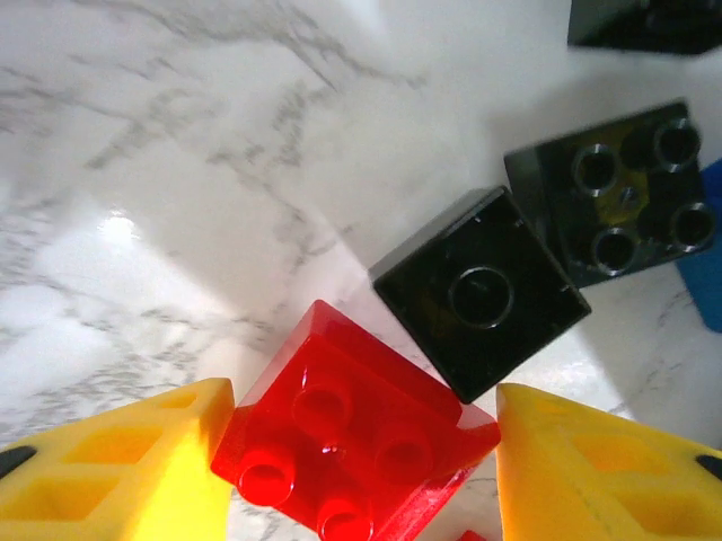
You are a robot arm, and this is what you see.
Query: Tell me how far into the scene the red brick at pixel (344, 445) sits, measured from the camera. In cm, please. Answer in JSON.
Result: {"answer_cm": 7.2}
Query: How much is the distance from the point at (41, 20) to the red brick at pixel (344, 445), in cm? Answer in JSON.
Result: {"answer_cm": 11.1}
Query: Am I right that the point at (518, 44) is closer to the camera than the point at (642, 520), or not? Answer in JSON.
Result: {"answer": false}
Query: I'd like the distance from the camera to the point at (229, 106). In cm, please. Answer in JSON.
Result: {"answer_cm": 10.1}
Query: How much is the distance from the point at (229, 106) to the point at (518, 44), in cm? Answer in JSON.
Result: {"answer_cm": 6.8}
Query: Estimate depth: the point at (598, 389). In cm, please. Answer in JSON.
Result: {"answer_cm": 11.4}
